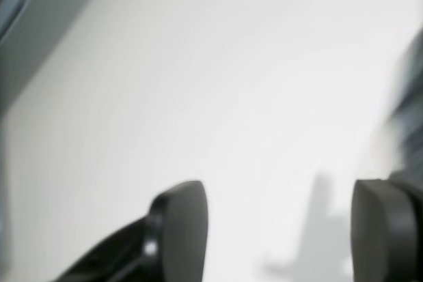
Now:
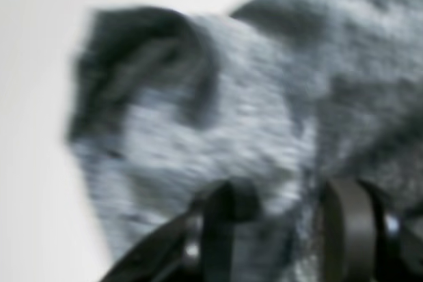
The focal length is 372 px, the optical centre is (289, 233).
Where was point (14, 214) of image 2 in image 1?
[234, 167]
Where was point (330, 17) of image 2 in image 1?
out of view
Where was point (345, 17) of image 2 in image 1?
out of view
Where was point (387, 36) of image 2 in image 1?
out of view
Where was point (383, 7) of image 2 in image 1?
out of view
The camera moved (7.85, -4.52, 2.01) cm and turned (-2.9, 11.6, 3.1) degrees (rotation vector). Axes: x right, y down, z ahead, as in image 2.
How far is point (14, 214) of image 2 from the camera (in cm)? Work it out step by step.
In image 1: (234, 167)
Lens distortion: small
Corrected for the turn = (234, 167) rotated by (2.9, -11.6, -3.1) degrees = (148, 149)
Parallax in x = 148 - 14 = 134 px
Pixels from centre = 148 - 289 = -141 px
Depth = (focal length * move right - pixels from centre * move ahead) / parallax = (372 * 7.85 - (-141) * 2.01) / 134 = (2920.2 - (-283.41)) / 134 = 3203.61 / 134 = 23.9 cm
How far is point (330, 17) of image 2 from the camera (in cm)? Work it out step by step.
In image 1: out of view, so can't triangulate
Depth by eye: about 13.2 cm
